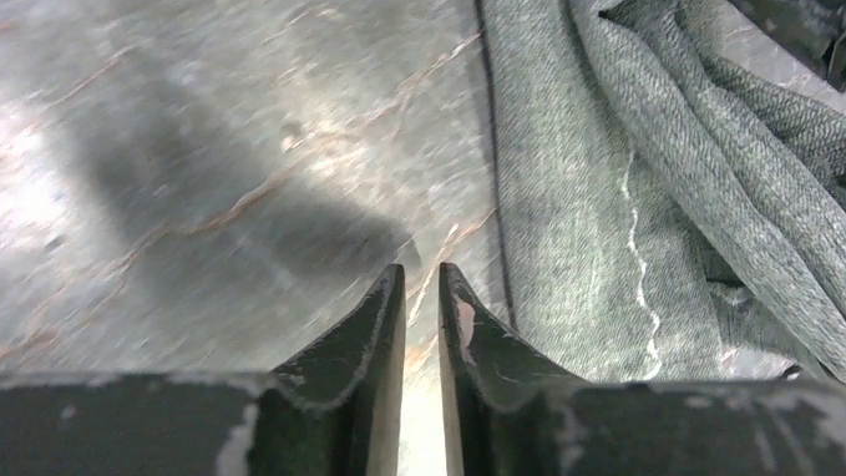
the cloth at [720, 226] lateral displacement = right: 0.076 m
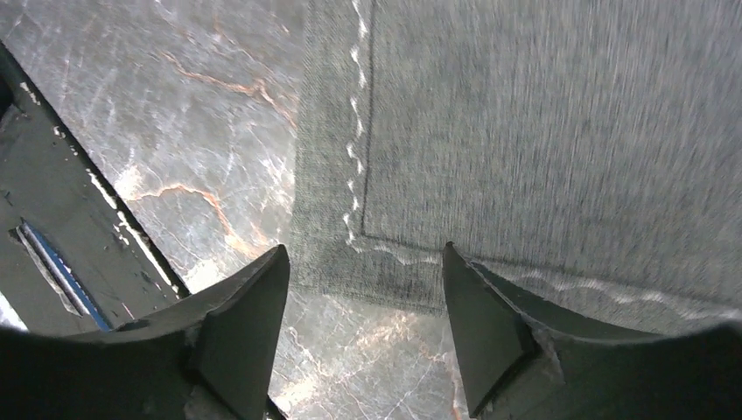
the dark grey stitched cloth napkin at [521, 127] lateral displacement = right: 0.067 m
